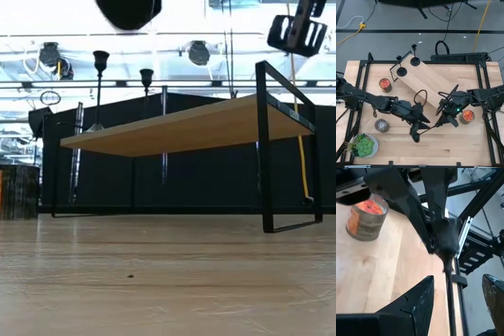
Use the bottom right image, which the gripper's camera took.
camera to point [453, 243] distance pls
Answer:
12.6 centimeters
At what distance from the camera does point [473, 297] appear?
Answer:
160.4 centimeters
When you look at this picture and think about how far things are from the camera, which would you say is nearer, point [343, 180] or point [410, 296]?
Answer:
Point [410, 296]
